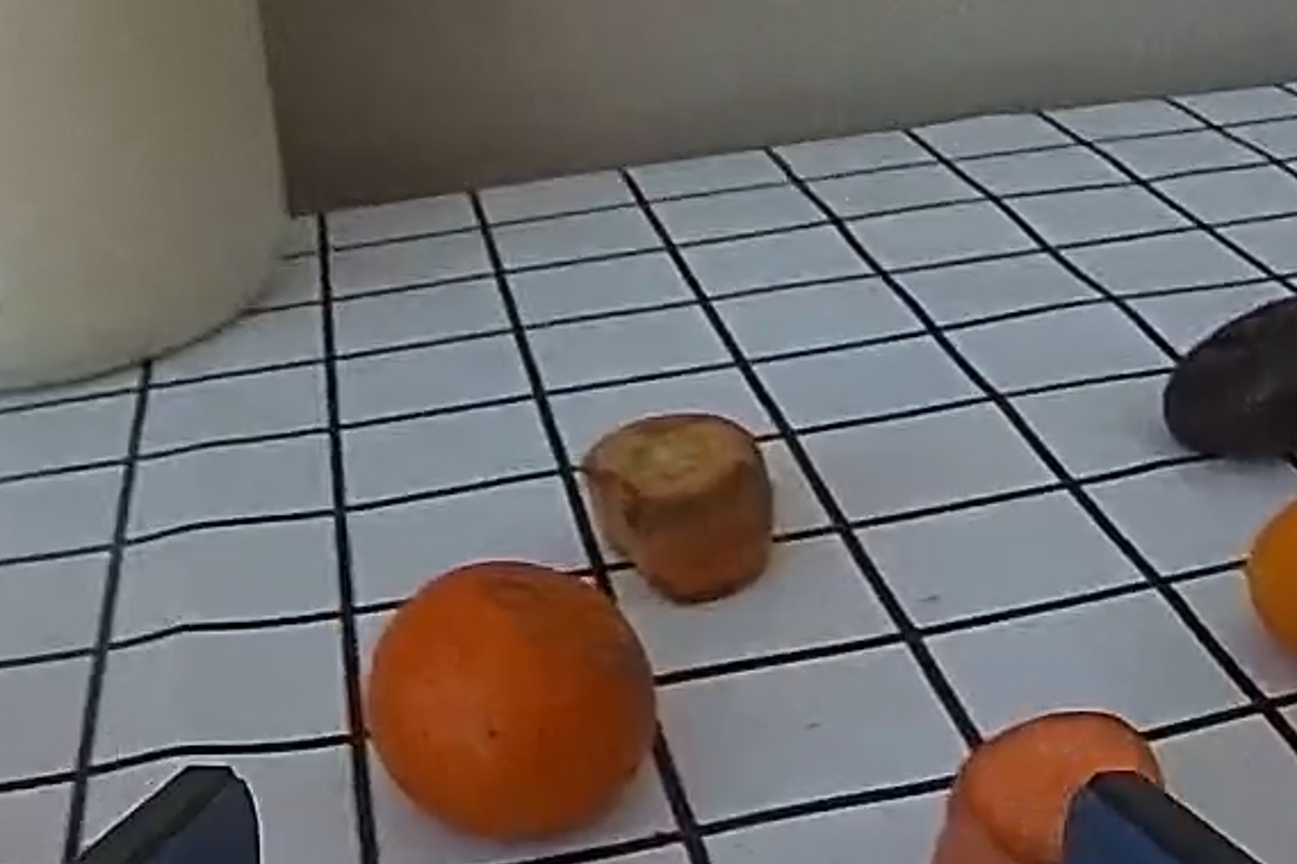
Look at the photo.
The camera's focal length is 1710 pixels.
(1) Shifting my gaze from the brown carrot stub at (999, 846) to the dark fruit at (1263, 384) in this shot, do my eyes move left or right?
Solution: Right.
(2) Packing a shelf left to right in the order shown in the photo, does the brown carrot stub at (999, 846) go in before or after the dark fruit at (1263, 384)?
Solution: Before.
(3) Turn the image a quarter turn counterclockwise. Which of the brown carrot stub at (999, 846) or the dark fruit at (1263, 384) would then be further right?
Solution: The brown carrot stub.
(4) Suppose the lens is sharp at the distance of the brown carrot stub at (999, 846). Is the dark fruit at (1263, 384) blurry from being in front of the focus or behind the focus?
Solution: Behind the focus.
